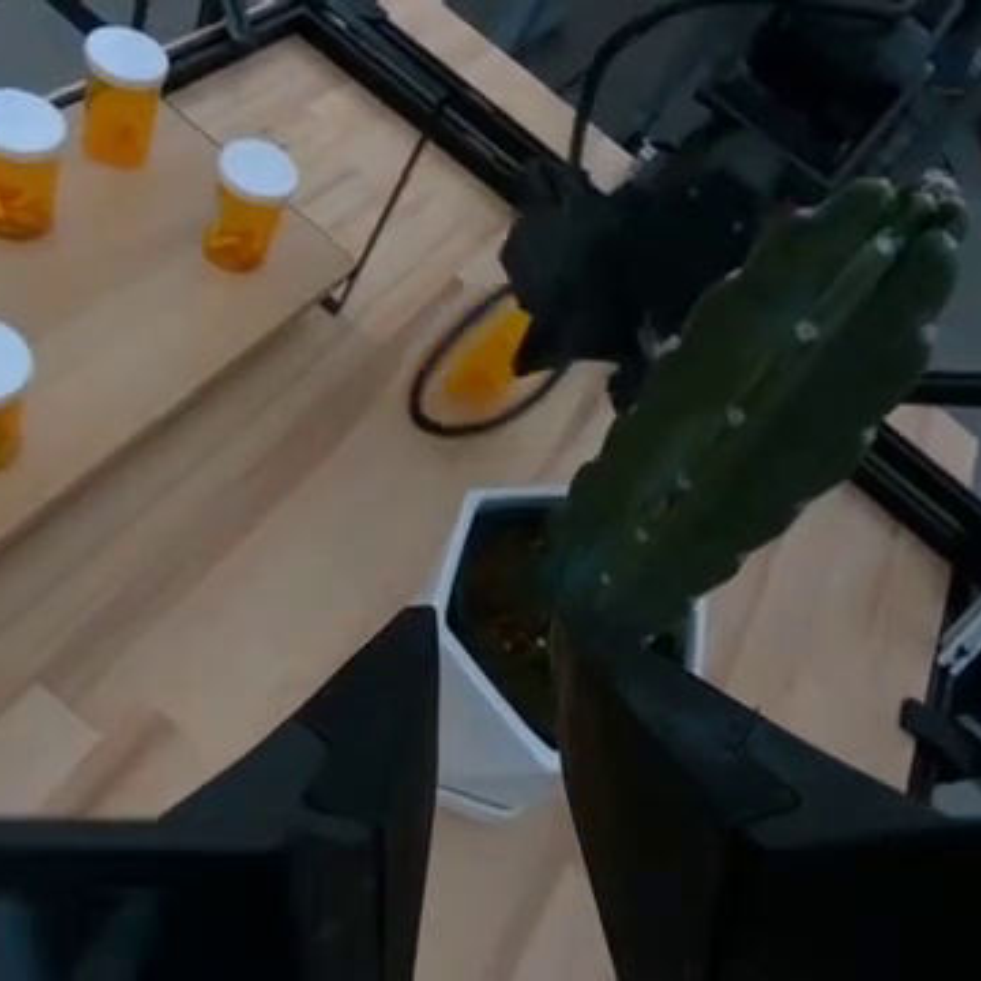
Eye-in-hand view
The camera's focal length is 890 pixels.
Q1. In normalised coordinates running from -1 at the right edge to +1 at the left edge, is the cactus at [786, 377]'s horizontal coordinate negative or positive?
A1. Negative

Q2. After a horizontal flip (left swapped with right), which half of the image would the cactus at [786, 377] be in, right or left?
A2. Left

